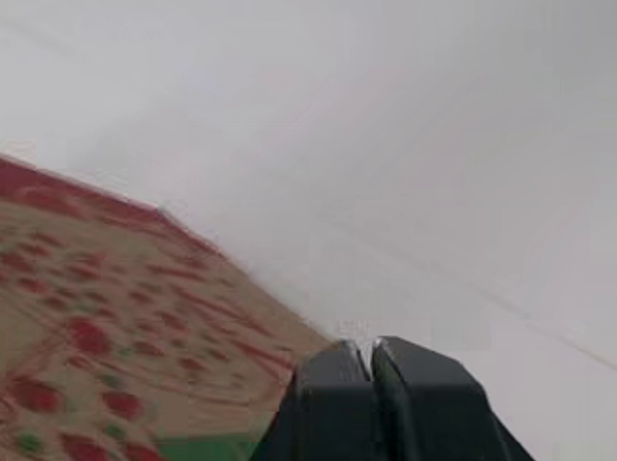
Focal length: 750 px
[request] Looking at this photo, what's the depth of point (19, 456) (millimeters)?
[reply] approx. 103mm
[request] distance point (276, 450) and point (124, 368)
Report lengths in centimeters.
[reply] approx. 9.2cm
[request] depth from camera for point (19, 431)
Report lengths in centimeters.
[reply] approx. 11.0cm
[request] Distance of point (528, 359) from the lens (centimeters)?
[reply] approx. 32.8cm
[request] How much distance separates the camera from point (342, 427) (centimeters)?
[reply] approx. 6.9cm
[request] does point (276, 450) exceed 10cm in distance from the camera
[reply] nope
